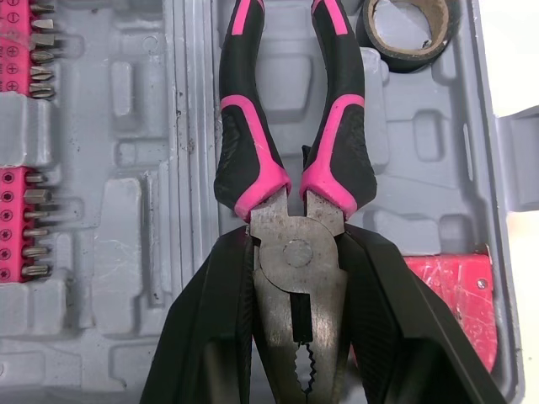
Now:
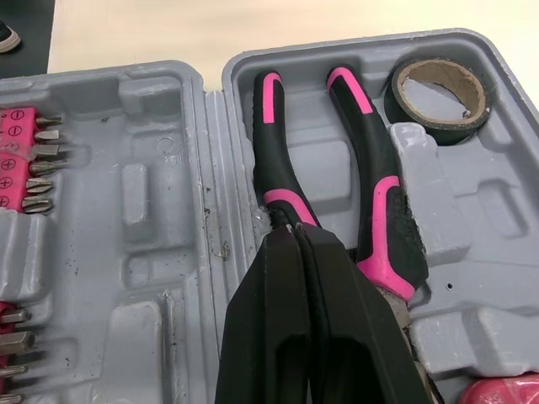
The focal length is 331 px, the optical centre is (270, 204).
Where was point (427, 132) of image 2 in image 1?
[382, 59]
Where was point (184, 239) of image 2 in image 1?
[163, 132]
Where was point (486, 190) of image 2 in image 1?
[423, 118]
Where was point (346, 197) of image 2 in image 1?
[300, 110]
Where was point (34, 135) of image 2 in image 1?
[31, 23]
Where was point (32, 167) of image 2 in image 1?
[33, 56]
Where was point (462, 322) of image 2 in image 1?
[363, 219]
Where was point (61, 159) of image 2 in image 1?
[57, 47]
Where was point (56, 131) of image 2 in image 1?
[50, 21]
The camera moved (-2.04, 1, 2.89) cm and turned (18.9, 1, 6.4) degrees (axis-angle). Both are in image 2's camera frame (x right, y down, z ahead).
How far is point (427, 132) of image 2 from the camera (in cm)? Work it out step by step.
Match in image 1: (382, 59)
Lens distortion: small
Without the rotation = (382, 59) rotated by (-18.9, -1, -6.4) degrees = (357, 167)
Parallax in x = 357 - 427 = -70 px
Pixels from centre = 357 - 270 = 87 px
Depth = (focal length * move right - pixels from centre * move ahead) / parallax = (331 * (-2.04) - 87 * 2.89) / (-70) = (-675.24 - 251.43) / (-70) = -926.67 / (-70) = 13.2 cm
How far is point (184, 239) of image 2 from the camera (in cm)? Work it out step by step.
Match in image 1: (163, 132)
Lens distortion: small
Without the rotation = (163, 132) rotated by (-18.9, -1, -6.4) degrees = (156, 255)
Parallax in x = 156 - 184 = -28 px
Pixels from centre = 156 - 270 = -114 px
Depth = (focal length * move right - pixels from centre * move ahead) / parallax = (331 * (-2.04) - (-114) * 2.89) / (-28) = (-675.24 - (-329.46)) / (-28) = -345.78 / (-28) = 12.3 cm
